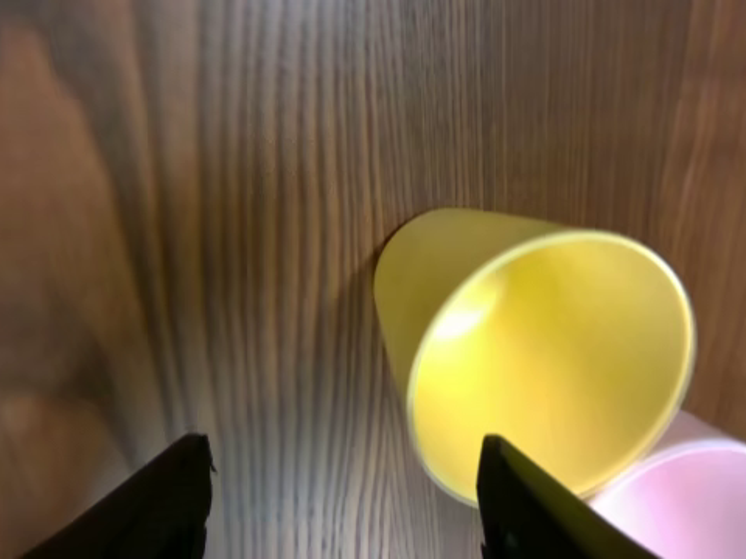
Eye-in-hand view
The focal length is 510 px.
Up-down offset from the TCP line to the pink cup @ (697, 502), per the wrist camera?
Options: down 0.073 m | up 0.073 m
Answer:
down 0.073 m
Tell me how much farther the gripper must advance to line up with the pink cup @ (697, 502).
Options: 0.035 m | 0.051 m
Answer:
0.051 m
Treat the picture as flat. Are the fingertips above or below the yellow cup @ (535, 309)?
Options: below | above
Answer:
below
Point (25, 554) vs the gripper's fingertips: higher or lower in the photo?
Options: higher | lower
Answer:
lower
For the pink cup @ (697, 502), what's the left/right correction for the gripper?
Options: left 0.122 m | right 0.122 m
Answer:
right 0.122 m
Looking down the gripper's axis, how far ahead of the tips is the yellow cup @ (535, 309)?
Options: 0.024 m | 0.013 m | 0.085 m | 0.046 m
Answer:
0.085 m
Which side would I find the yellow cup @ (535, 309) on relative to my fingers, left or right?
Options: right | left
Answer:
right
